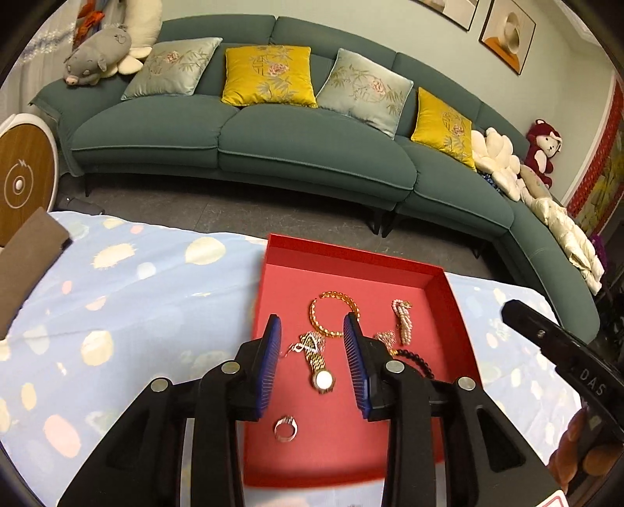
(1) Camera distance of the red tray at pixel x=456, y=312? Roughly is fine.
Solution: 26 cm
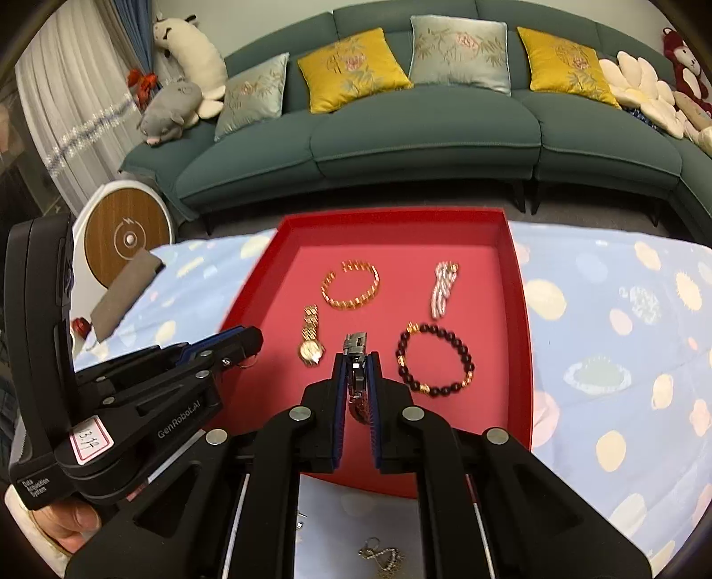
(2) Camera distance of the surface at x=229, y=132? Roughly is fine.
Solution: 106 cm
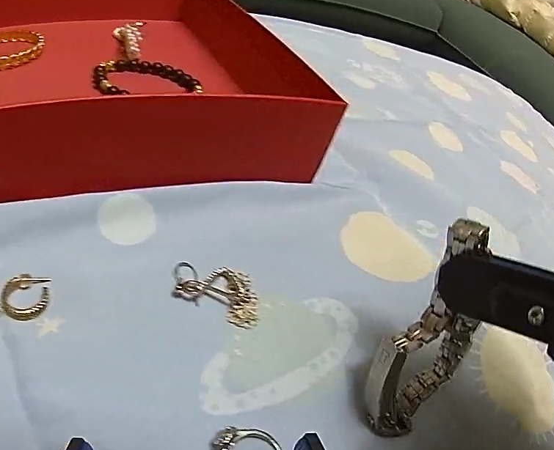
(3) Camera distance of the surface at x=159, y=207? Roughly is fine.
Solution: 19 cm
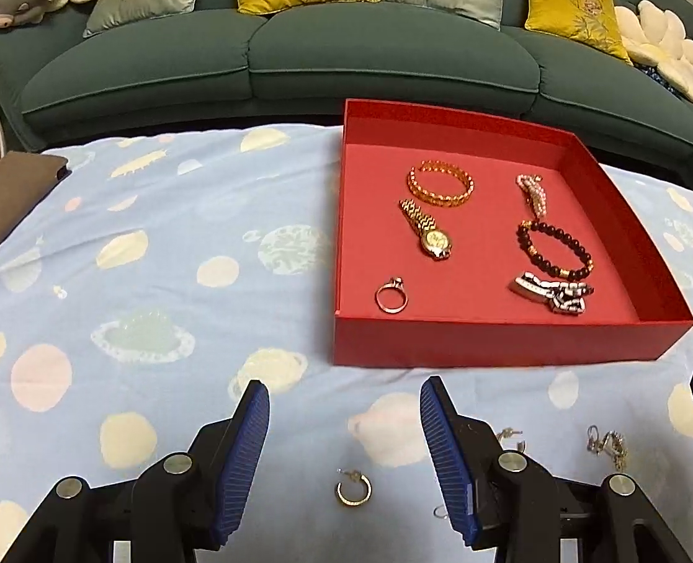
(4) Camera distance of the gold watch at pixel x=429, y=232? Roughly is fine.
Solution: 26 cm
